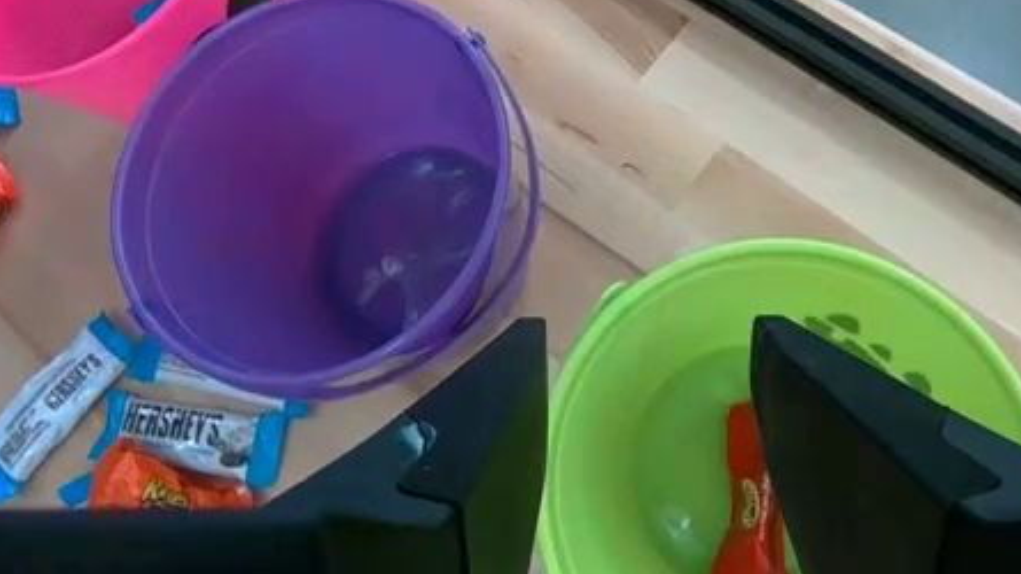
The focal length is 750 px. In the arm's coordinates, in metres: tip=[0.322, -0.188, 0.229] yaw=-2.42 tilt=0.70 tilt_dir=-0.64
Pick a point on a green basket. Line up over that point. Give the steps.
Green basket: pixel (877, 338)
Where the gripper would land: (716, 441)
Offset right in the image ≈ 0.060 m
Offset up in the image ≈ 0.030 m
Image right, in the arm's axes = (cos(yaw), sin(yaw)) = (cos(-2.42), sin(-2.42)) = (-0.751, -0.661)
Image up, in the arm's axes = (-sin(yaw), cos(yaw)) = (0.661, -0.751)
Move = offset right × image right + offset up × image up = 0.060 × (-0.751, -0.661) + 0.030 × (0.661, -0.751) = (-0.025, -0.062) m
Target = tip + move = (0.322, -0.188) + (-0.025, -0.062) = (0.297, -0.250) m
Length of the move = √((-0.025)² + (-0.062)²) = 0.067 m
Lined up before the move (within 0.02 m)? 0.067 ≥ 0.02, so no
